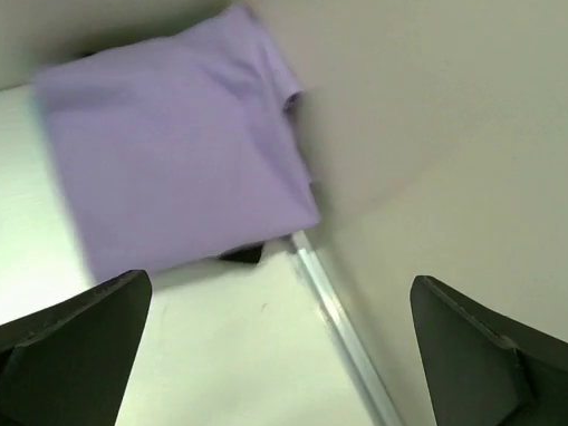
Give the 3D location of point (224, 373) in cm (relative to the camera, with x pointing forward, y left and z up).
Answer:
(43.4, 6.0, -16.2)

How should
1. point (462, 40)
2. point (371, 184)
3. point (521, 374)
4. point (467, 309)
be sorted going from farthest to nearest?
point (371, 184) → point (462, 40) → point (467, 309) → point (521, 374)

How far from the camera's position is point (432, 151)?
11.94 inches

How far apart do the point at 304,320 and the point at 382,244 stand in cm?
13.3

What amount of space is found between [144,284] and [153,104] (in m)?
0.349

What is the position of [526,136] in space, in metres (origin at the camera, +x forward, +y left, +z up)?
(0.235, -0.132, 0.042)

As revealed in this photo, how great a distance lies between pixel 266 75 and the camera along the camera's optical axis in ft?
1.559

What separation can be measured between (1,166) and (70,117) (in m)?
0.096

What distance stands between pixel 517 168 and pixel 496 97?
1.65 inches

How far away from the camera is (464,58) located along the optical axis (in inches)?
10.08

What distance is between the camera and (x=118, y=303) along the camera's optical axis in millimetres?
127

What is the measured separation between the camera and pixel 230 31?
496mm

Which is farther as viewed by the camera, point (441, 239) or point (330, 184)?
point (330, 184)

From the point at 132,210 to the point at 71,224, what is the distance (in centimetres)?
8.1

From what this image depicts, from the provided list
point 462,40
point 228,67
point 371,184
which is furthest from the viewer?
point 228,67

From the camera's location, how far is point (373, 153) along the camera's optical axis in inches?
14.59

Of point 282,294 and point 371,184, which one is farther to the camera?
point 282,294

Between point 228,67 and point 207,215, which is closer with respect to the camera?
point 207,215

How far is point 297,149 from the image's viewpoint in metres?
0.490

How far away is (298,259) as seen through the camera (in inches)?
19.68

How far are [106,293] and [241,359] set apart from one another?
0.346 m

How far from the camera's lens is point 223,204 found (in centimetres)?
44.6

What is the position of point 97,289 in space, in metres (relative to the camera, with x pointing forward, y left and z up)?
(0.125, 0.053, -0.022)
